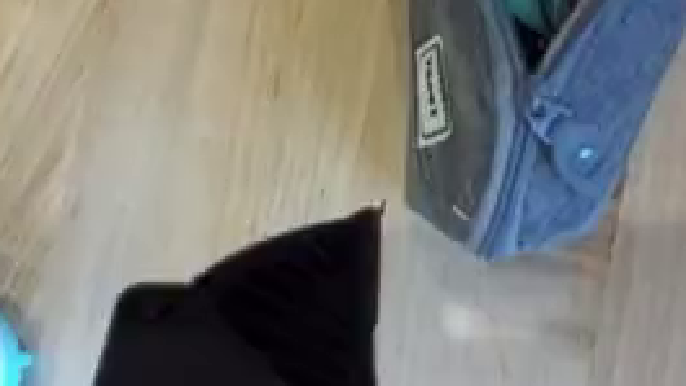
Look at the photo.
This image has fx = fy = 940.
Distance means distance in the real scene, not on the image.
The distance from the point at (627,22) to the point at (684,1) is 26 mm.
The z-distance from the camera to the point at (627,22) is 292 mm.
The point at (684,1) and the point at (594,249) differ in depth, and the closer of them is the point at (684,1).
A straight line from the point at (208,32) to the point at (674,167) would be 201 mm long.
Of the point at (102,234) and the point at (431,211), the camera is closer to the point at (431,211).
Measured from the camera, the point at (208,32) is 410 mm away.
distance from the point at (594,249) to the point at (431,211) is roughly 66 mm
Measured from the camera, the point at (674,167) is 358 mm away.
